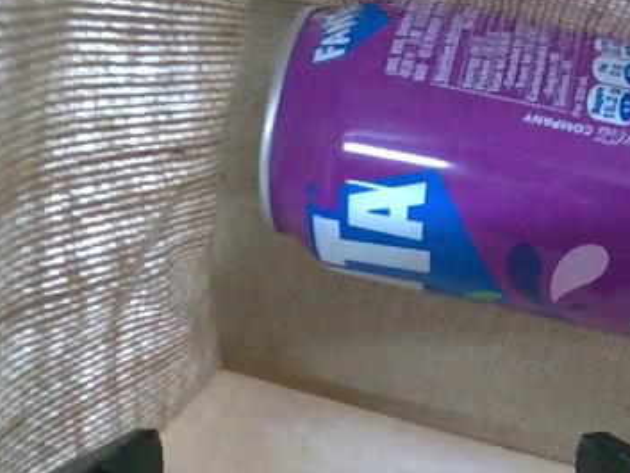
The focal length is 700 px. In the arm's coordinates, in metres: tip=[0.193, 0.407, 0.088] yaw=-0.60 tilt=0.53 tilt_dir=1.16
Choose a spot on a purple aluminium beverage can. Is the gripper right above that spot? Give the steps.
Purple aluminium beverage can: at (595, 181)
Spot straight below the gripper: (399, 318)
Offset right in the picture ≈ 0.044 m
Offset up in the picture ≈ 0.052 m
Picture right, in the arm's axes = (cos(yaw), sin(yaw)) = (cos(-0.60), sin(-0.60)) = (0.825, -0.565)
Picture up, in the arm's axes = (-sin(yaw), cos(yaw)) = (0.565, 0.825)
Move = offset right × picture right + offset up × picture up = 0.044 × (0.825, -0.565) + 0.052 × (0.565, 0.825) = (0.066, 0.018) m
Goal = tip + move = (0.193, 0.407) + (0.066, 0.018) = (0.259, 0.425) m
Distance to move = √(0.066² + 0.018²) = 0.068 m
Lined up (within 0.02 m)? 0.068 ≥ 0.02, so no
